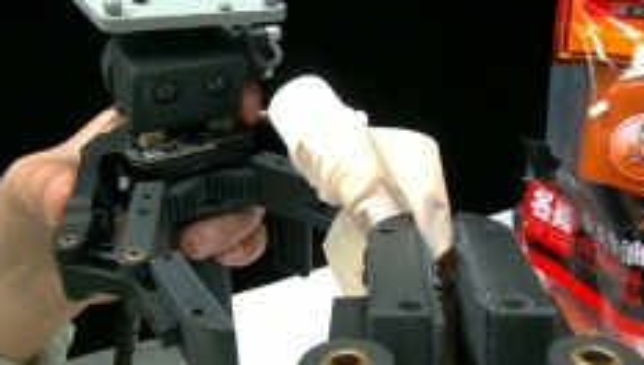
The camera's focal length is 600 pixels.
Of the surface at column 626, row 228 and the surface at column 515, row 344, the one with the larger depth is the surface at column 626, row 228.
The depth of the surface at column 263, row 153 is 251 mm.
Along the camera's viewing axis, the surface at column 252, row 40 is 247 mm out.
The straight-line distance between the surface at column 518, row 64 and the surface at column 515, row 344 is 1317 mm.
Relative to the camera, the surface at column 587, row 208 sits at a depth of 262 mm.
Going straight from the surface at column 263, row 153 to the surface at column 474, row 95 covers 1127 mm.
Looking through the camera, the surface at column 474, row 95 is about 1304 mm away.
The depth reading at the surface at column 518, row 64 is 1297 mm.
